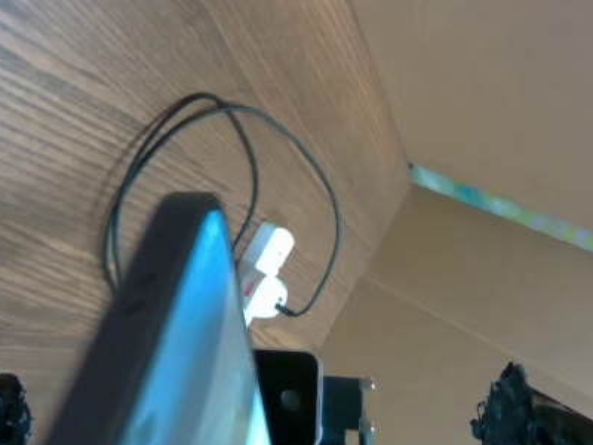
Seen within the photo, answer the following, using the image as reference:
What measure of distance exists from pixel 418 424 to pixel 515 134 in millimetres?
490

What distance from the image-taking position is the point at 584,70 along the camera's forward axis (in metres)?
0.48

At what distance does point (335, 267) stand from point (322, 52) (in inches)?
15.10

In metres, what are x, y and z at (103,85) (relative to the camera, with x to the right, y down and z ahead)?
(-0.141, -0.100, 0.343)

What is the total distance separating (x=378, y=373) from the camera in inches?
34.05

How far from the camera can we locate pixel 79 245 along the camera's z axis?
0.38 meters

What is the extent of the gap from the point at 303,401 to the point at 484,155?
61.9cm

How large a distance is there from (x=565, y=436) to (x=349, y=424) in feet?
0.47

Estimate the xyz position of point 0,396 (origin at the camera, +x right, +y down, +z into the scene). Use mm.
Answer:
(-53, 31, 82)

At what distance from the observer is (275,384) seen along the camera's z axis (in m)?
0.21

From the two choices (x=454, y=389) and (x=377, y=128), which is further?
(x=454, y=389)

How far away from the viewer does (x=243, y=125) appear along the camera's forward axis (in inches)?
19.23

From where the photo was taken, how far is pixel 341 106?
631 mm

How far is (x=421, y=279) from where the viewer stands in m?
0.90

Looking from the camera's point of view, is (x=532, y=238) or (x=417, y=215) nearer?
(x=532, y=238)

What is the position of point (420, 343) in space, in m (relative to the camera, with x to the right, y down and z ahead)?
(0.217, 0.213, 0.859)

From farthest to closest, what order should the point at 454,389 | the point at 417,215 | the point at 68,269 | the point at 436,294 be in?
the point at 417,215 → the point at 436,294 → the point at 454,389 → the point at 68,269

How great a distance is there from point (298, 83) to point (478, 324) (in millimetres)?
540

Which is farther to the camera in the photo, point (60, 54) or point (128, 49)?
point (128, 49)

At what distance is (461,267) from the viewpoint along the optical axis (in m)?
0.88

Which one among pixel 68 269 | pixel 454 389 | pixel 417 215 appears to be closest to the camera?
pixel 68 269

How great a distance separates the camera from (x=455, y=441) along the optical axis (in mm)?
784

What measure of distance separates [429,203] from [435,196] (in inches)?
0.72
